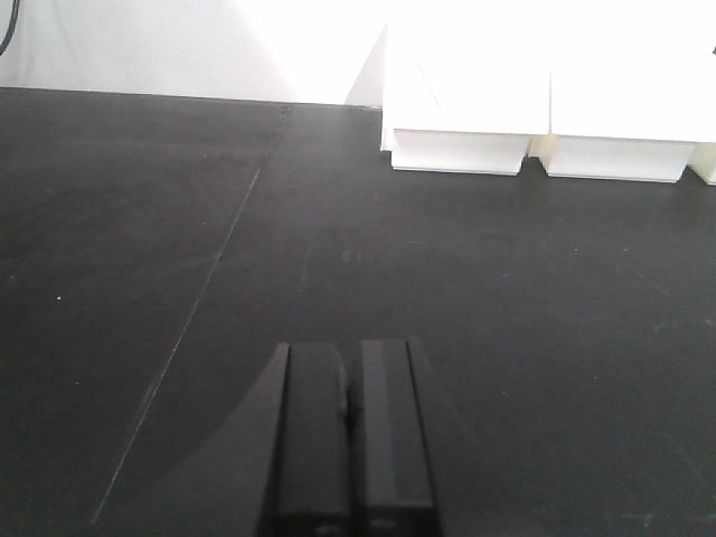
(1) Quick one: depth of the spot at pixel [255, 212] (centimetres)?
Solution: Roughly 48.4 centimetres.
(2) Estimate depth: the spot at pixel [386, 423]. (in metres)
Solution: Somewhere near 0.086 metres.
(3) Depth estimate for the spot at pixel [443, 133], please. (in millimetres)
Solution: Around 531 millimetres.
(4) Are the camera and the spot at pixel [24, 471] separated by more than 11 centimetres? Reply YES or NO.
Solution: YES
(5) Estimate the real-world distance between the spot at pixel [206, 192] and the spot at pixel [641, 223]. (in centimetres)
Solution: They're about 38.7 centimetres apart.
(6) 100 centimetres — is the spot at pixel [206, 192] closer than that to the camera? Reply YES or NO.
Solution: YES
